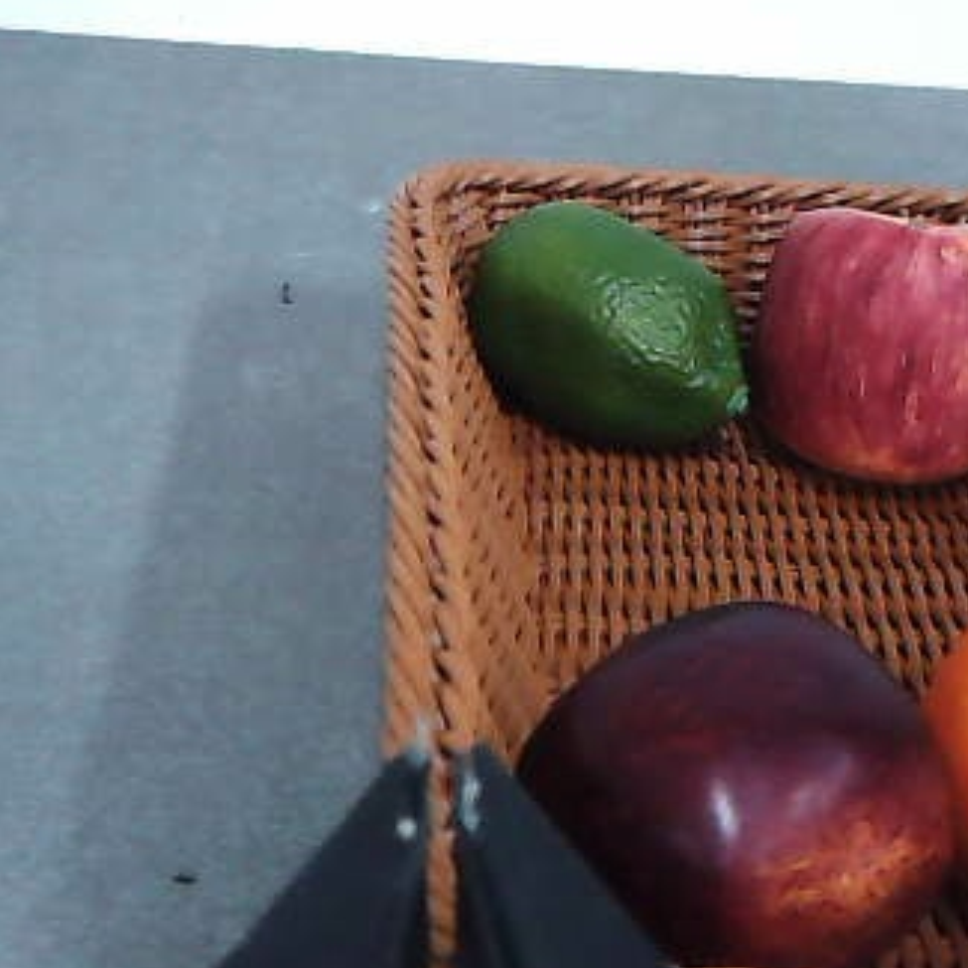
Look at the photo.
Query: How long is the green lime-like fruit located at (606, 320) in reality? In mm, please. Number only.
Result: 83
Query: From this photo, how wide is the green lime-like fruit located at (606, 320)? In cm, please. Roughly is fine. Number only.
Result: 6
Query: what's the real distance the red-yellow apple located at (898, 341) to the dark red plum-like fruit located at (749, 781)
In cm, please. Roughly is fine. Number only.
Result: 17
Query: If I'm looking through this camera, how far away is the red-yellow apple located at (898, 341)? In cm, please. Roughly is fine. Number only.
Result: 33
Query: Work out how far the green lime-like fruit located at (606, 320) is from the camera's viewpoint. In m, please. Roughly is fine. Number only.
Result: 0.35
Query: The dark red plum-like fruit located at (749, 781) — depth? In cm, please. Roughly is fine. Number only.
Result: 20
